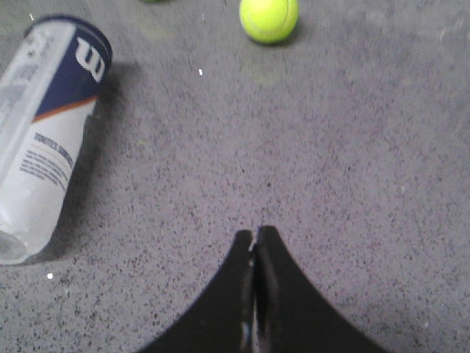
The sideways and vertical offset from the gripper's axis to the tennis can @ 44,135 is 16 cm left and 2 cm down.
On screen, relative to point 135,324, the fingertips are higher.
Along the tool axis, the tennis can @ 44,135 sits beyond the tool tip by 18 cm.
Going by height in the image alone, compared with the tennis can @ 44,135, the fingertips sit lower.
